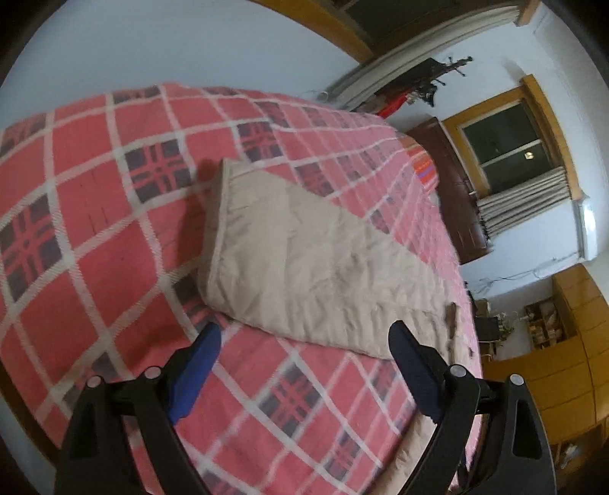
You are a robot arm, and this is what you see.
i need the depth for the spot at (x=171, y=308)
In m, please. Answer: About 0.11 m from the camera.
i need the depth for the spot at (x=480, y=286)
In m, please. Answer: About 2.30 m from the camera.
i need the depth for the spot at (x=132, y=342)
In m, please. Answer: About 0.09 m from the camera.
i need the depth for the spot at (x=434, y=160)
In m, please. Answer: About 2.09 m from the camera.
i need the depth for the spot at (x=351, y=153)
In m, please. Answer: About 0.33 m from the camera.
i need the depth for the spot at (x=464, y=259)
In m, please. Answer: About 2.27 m from the camera.
